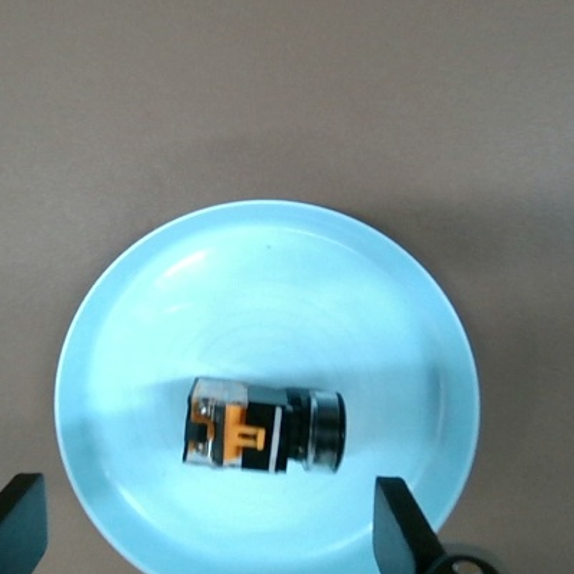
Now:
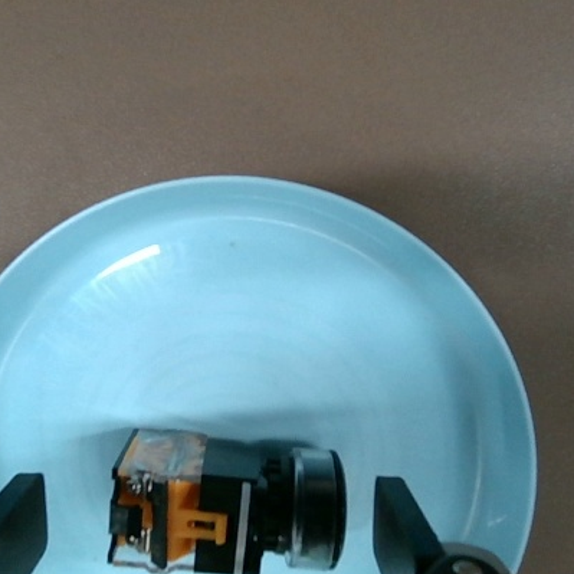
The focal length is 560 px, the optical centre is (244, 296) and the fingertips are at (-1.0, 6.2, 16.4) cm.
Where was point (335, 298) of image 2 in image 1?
[342, 287]
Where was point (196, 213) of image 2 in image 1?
[243, 225]
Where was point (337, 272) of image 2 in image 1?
[343, 268]
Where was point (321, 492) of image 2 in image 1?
[329, 418]
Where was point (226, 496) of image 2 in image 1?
[264, 416]
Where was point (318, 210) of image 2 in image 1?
[330, 224]
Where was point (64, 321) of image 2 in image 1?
[147, 300]
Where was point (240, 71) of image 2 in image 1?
[276, 126]
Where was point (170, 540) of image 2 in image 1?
[225, 446]
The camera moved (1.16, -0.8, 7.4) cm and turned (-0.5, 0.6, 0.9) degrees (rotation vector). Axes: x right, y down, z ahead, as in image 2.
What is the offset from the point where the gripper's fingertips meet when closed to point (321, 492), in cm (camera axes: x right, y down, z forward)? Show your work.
In image 1: (329, 418)
Lens distortion: small
With the camera's turn undone = (329, 418) rotated by (0.5, -0.6, -0.9) degrees = (325, 411)
Disparity in y = 411 - 492 = -81 px
Pixels from centre = 411 - 296 = 115 px
Depth = (focal length * move down - pixels from centre * move ahead) / disparity = (560 * (-0.8) - 115 * 7.4) / (-81) = (-448 - 851) / (-81) = -1299 / (-81) = 16.0 cm
Right of the camera = (x - centre x) * depth / focal length = (321 - 244) * 16.0 / 560 = 2.2 cm
Down from the camera = (y - centre y) * depth / focal length = (492 - 296) * 16.0 / 560 = 5.6 cm
Offset = (right, down, depth) - fingertips = (2.2, 5.6, 16.0) - (-1.0, 6.2, 16.4) = (3.2, -0.6, -0.4) cm
Is that point where the fingertips would close? maybe
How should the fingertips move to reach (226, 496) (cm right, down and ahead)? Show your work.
In image 1: (264, 416)
Lens distortion: small
With the camera's turn undone = (264, 416) rotated by (0.5, -0.6, -0.9) degrees = (260, 411)
Disparity in y = 411 - 496 = -85 px
Pixels from centre = 411 - 296 = 115 px
Depth = (focal length * move down - pixels from centre * move ahead) / disparity = (560 * (-0.8) - 115 * 7.4) / (-85) = (-448 - 851) / (-85) = -1299 / (-85) = 15.3 cm
Right of the camera = (x - centre x) * depth / focal length = (226 - 244) * 15.3 / 560 = -0.5 cm
Down from the camera = (y - centre y) * depth / focal length = (496 - 296) * 15.3 / 560 = 5.5 cm
Offset = (right, down, depth) - fingertips = (-0.5, 5.5, 15.3) - (-1.0, 6.2, 16.4) = (0.5, -0.7, -1.1) cm
Is that point where the fingertips would close? yes
